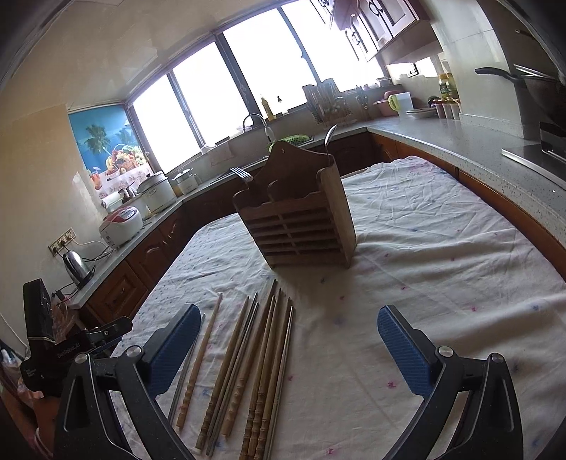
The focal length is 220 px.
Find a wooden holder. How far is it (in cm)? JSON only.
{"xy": [301, 219], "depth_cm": 25.9}
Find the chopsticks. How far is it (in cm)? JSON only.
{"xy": [248, 361], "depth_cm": 20.3}
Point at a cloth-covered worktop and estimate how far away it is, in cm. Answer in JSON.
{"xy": [442, 248], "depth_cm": 21.5}
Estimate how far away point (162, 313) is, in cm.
35.4
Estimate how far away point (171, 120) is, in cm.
199.8
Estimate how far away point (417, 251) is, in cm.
23.2
